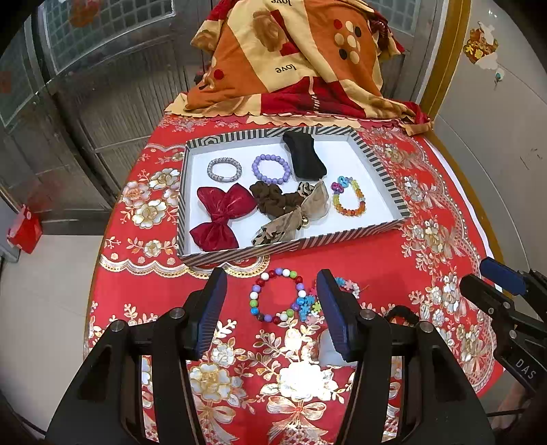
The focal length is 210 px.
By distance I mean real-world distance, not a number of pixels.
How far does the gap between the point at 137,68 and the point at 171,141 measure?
49.0 cm

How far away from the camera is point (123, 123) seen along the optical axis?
693 millimetres

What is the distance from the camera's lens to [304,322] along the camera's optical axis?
22.5 cm

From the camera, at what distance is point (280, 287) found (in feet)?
0.813

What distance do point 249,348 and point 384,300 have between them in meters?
0.182

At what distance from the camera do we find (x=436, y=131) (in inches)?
25.97

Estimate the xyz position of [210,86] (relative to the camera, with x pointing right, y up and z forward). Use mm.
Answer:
(-165, 375, 471)

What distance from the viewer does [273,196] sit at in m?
0.291

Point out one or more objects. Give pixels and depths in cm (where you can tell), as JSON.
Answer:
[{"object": "purple bead bracelet", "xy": [271, 168]}, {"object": "striped-rim white tray", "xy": [379, 164], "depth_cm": 32.5}, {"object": "tan patterned bow", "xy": [294, 219], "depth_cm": 26.1}, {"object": "black fabric hair band", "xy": [304, 155]}, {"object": "silver-grey bracelet", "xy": [224, 169]}, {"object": "shiny red bow", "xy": [222, 215], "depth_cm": 27.4}]

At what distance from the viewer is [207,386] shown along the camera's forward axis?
0.591ft

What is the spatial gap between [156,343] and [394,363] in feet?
0.900

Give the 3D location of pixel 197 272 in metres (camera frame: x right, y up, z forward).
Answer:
(-0.094, -0.062, 0.255)

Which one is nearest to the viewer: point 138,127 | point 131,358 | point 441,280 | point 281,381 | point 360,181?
point 131,358

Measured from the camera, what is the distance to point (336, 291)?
0.094 m

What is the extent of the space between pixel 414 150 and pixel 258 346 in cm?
54.1

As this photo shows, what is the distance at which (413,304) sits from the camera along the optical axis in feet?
0.761

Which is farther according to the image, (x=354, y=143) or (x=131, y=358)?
(x=354, y=143)

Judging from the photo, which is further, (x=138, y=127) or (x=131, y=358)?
(x=138, y=127)
